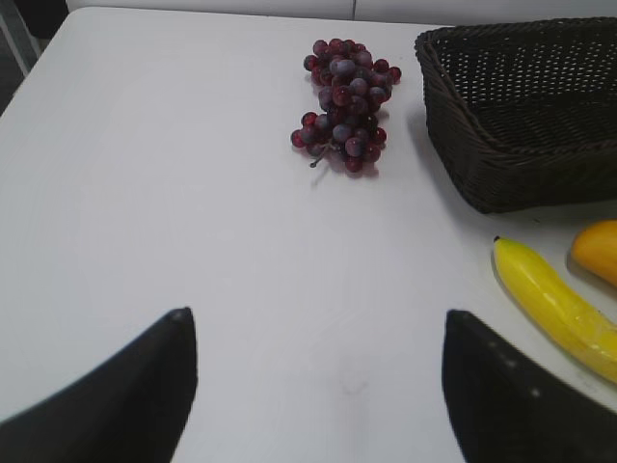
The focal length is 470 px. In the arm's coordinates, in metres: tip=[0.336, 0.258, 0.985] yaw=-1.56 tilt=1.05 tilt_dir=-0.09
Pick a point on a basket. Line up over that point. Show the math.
Basket: pixel (500, 163)
Spot straight below the gripper: below the image
Offset right in the image ≈ 0.156 m
Offset up in the image ≈ 0.201 m
Image right, in the arm's axes = (cos(yaw), sin(yaw)) = (cos(-1.56), sin(-1.56)) = (0.011, -1.000)
Image up, in the arm's axes = (-sin(yaw), cos(yaw)) = (1.000, 0.011)
Move = offset right × image right + offset up × image up = 0.156 × (0.011, -1.000) + 0.201 × (1.000, 0.011) = (0.203, -0.154) m
New position = tip + move = (0.336, 0.258) + (0.203, -0.154) = (0.539, 0.104) m
Length of the move = √(0.203² + (-0.154)²) = 0.255 m
Lined up to begin with (within 0.02 m)? 0.255 ≥ 0.02, so no
